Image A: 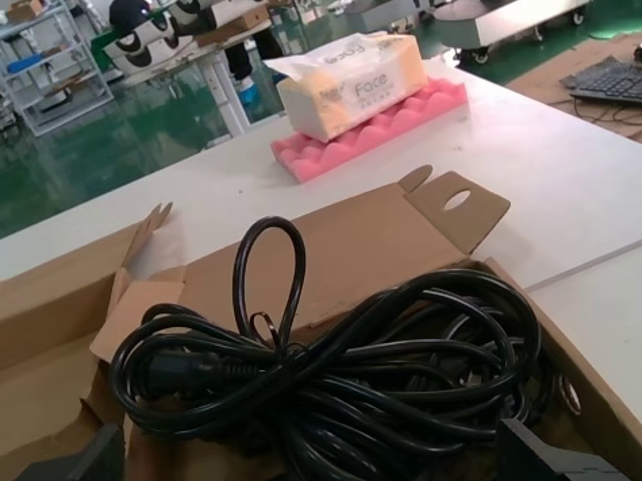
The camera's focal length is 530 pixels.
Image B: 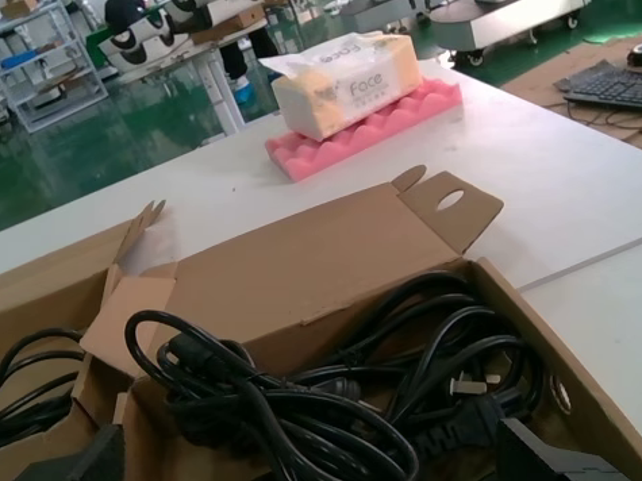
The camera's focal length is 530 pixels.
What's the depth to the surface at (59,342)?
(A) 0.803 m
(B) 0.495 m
B
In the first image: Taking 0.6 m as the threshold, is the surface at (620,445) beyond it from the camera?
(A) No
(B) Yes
A
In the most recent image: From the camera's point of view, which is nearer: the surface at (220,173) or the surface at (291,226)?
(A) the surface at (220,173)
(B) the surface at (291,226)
B
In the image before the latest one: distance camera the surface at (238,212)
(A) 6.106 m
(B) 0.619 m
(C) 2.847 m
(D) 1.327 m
B
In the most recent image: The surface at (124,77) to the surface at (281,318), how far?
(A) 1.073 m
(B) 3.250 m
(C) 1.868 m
C
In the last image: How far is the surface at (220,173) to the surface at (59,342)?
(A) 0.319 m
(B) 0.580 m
A
